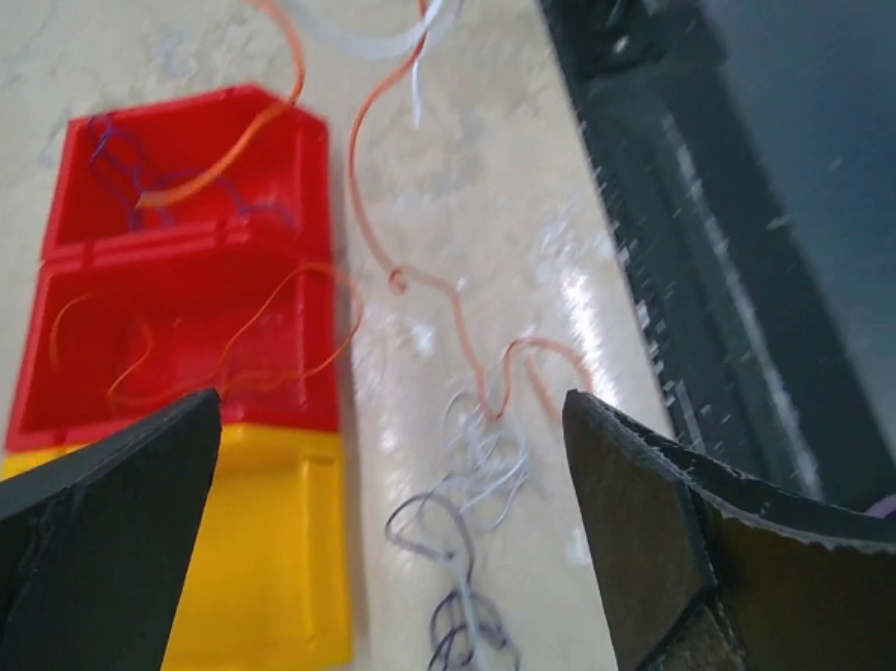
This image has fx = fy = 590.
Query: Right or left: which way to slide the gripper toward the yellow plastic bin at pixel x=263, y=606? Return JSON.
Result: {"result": "left"}
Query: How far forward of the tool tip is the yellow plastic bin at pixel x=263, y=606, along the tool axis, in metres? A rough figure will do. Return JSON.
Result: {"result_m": 0.02}
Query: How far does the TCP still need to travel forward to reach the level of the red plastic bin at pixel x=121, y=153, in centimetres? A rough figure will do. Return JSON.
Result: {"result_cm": 30}
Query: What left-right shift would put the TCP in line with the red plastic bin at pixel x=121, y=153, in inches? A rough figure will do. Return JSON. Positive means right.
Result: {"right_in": -8}
